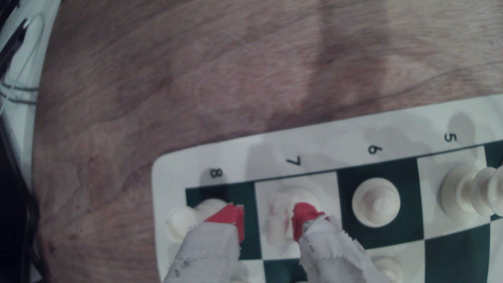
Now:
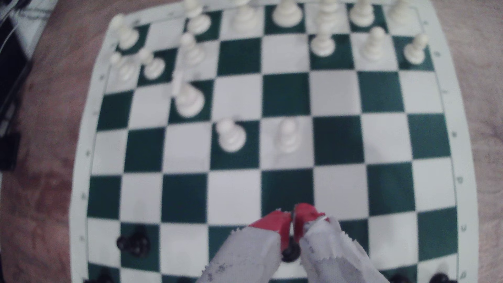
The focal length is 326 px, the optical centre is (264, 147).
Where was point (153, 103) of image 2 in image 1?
out of view
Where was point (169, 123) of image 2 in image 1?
out of view
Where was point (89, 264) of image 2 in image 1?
out of view
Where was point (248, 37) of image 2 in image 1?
[474, 224]
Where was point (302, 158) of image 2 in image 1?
out of view
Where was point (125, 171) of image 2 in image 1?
out of view
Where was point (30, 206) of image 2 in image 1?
out of view
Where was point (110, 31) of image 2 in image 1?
[159, 178]
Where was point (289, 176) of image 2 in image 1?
out of view
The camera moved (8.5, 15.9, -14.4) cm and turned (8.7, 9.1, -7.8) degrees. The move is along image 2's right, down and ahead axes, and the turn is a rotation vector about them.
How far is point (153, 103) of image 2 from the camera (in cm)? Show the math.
Same point in image 1: out of view, so can't triangulate
Depth ~ 25.6 cm
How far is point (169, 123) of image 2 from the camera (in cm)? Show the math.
Same point in image 1: out of view, so can't triangulate
Depth ~ 24.8 cm
